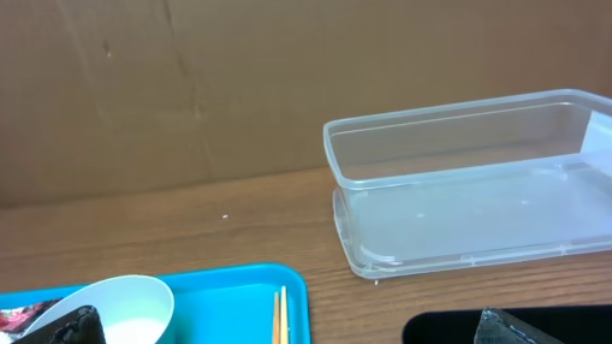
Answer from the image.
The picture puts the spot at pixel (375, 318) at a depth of 0.33 m.
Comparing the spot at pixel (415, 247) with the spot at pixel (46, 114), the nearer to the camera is the spot at pixel (415, 247).
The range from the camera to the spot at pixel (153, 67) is 0.56 m.
